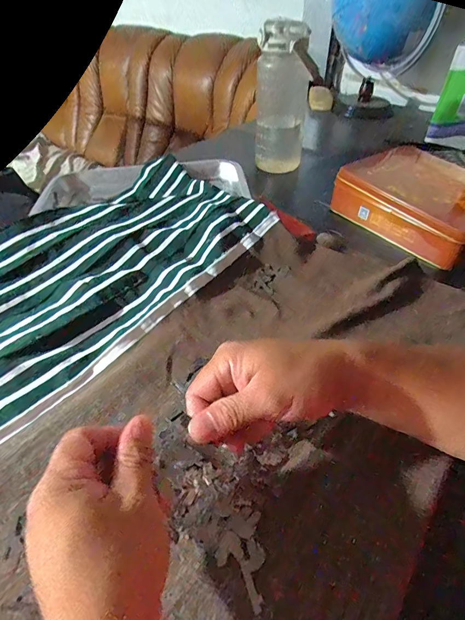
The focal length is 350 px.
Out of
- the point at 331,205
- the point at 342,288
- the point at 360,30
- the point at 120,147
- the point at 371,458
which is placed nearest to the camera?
the point at 371,458

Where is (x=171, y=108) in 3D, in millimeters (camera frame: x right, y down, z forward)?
(-273, -903, 1582)

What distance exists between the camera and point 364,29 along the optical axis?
101.9 centimetres

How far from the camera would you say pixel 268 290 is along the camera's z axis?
475 millimetres

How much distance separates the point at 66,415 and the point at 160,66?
1.647 metres

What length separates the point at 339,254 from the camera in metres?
0.518

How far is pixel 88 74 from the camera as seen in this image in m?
1.779

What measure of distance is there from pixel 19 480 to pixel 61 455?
12.7 centimetres

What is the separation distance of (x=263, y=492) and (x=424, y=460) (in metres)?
0.142

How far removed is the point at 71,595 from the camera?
163 millimetres

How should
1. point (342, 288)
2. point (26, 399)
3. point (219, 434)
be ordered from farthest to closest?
point (342, 288), point (26, 399), point (219, 434)

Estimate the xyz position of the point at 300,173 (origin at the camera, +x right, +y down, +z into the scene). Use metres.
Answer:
(0.148, -0.300, 0.775)

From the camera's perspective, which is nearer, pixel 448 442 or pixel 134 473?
pixel 134 473

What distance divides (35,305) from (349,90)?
140.3 centimetres

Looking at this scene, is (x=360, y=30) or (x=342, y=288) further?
(x=360, y=30)

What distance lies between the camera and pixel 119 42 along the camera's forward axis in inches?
63.65

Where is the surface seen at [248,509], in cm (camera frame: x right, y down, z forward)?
(1.3, 16.0, 28.2)

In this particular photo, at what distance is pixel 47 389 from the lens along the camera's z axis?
362 mm

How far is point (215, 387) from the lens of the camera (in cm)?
25.9

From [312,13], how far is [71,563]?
5.159 ft

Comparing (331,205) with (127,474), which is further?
(331,205)

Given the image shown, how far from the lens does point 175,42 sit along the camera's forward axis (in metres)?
1.423

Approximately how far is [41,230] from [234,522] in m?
0.476
